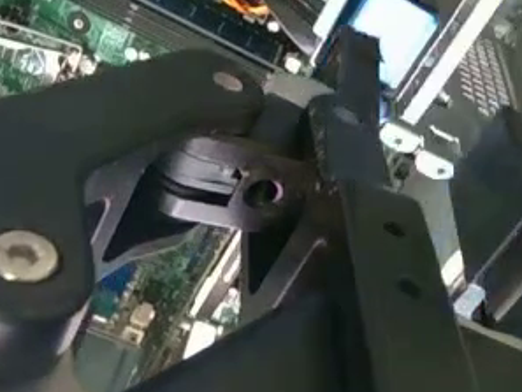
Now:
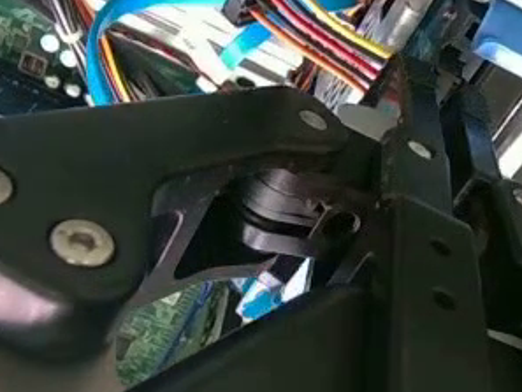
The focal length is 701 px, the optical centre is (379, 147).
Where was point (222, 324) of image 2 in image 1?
hidden
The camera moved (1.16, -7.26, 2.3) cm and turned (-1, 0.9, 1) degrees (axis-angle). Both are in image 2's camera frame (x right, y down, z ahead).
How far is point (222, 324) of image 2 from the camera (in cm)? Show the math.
Same point in image 1: hidden, so can't triangulate
Estimated depth ≈ 33.1 cm
